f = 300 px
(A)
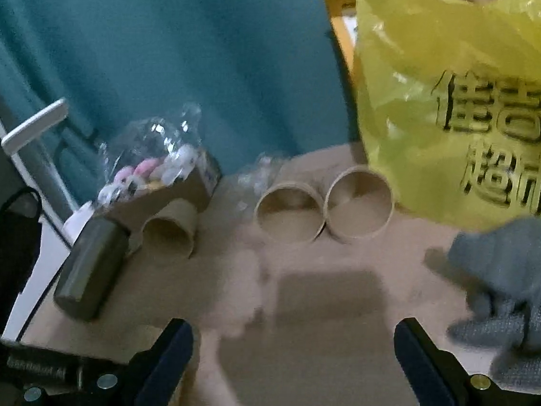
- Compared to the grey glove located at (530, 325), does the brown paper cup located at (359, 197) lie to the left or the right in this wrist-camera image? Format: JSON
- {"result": "left"}
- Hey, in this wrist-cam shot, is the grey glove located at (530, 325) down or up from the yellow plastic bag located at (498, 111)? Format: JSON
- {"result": "down"}
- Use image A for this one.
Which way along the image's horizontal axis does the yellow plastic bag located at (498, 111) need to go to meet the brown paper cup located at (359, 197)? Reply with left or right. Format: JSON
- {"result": "left"}
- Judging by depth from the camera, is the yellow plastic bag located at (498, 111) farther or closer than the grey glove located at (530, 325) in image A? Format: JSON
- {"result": "farther"}
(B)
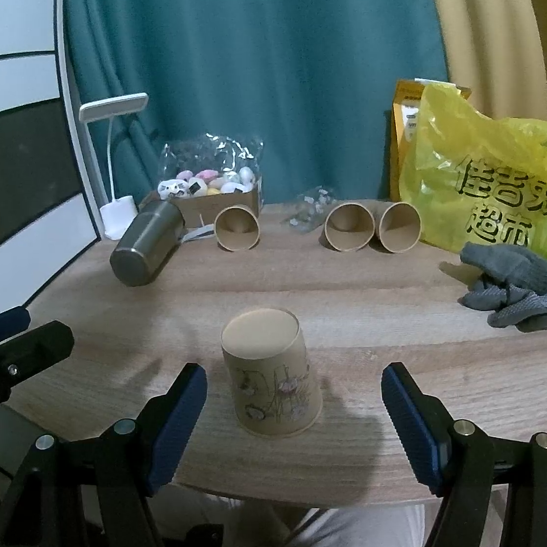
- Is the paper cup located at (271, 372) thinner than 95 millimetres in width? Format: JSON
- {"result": true}
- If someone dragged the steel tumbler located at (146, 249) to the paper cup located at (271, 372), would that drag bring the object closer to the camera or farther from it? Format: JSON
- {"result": "closer"}
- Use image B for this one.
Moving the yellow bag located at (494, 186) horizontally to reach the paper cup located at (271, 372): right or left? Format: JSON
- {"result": "left"}
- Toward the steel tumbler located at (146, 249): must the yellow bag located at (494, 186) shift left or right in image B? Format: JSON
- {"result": "left"}
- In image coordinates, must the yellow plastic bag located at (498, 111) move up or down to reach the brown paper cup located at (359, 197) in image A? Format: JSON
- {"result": "down"}
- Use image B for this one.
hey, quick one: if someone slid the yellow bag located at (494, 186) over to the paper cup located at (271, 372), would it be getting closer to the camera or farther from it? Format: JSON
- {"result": "closer"}
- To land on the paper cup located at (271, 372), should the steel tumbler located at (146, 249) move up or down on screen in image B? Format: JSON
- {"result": "down"}
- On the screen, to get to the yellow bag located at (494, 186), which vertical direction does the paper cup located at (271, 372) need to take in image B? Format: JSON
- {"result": "up"}
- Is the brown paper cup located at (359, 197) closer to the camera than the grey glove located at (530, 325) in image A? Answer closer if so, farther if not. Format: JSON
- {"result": "farther"}
